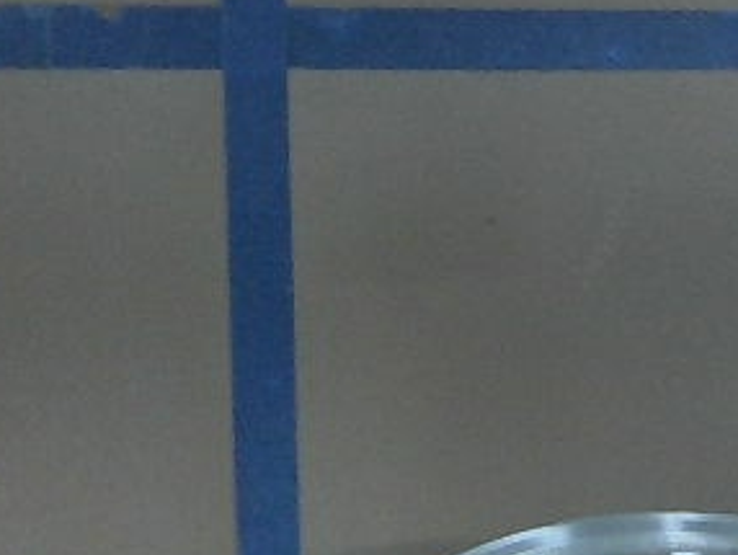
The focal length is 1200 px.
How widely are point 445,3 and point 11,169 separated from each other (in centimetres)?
7.1

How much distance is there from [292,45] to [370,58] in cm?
1.2

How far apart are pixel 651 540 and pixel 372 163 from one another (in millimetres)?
73

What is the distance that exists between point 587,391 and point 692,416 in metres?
0.02

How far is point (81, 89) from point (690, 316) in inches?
4.05

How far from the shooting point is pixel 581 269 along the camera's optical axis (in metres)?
0.19

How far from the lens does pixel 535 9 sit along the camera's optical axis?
19.1 cm

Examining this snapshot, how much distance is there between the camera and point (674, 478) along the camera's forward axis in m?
0.20

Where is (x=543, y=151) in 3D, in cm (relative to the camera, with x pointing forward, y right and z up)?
(19.2, 2.8, 2.0)

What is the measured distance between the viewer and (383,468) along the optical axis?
195 mm

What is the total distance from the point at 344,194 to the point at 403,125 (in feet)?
0.05

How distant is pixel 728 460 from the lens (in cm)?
19.6

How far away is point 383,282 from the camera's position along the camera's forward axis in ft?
0.63

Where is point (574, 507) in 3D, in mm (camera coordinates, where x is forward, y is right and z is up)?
(196, 34, -38)

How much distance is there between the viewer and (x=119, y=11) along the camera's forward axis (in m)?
0.19

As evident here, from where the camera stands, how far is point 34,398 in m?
0.19

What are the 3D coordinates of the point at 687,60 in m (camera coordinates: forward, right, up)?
(0.191, 0.052, 0.036)

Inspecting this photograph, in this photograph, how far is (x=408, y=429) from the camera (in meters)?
0.20
